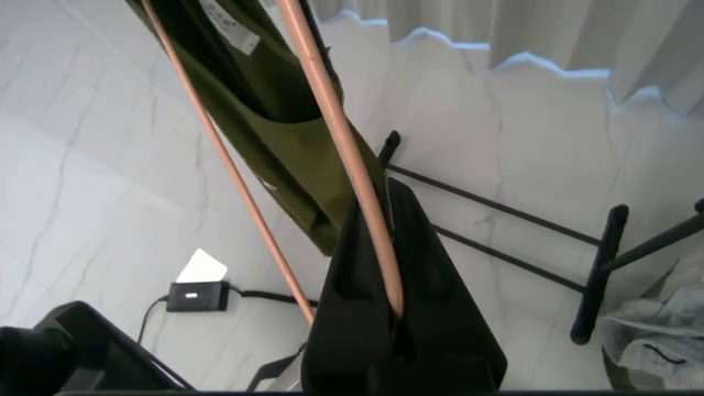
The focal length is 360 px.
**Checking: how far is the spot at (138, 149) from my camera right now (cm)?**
Approx. 159.2 centimetres

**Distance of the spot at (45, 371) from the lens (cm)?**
Approx. 40.2 centimetres

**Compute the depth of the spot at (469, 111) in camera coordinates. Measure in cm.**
Approx. 126.6 centimetres

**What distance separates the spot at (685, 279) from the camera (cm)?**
Approx. 58.0 centimetres

